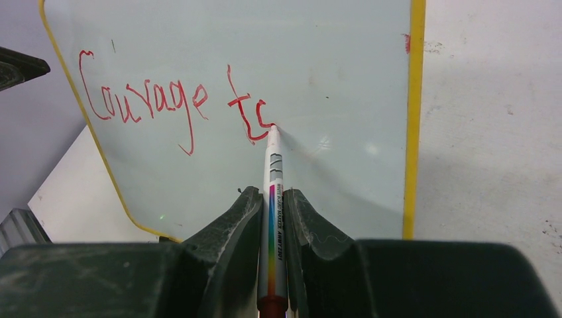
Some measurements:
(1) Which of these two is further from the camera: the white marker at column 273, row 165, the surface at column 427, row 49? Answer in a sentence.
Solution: Between the white marker at column 273, row 165 and the surface at column 427, row 49, the one lying at greater depth is the surface at column 427, row 49.
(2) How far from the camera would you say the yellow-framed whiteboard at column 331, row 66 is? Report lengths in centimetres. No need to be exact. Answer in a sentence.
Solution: In camera coordinates, the yellow-framed whiteboard at column 331, row 66 has a depth of 16 centimetres.
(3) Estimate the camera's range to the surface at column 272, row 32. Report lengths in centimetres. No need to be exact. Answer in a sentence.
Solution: Judging by eye, the surface at column 272, row 32 is 17 centimetres from the camera.
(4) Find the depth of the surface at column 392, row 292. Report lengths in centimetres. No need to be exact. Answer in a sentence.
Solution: From the lens, the surface at column 392, row 292 is about 3 centimetres away.
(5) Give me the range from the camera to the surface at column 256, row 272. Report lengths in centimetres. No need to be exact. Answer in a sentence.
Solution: From the lens, the surface at column 256, row 272 is about 10 centimetres away.
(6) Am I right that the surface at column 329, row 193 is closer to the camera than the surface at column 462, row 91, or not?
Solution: Yes.
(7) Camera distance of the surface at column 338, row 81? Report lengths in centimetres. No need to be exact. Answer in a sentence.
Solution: Looking through the camera, the surface at column 338, row 81 is about 17 centimetres away.
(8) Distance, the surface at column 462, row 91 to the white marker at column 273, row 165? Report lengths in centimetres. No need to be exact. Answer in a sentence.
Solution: Between the surface at column 462, row 91 and the white marker at column 273, row 165, the distance is 26 centimetres.
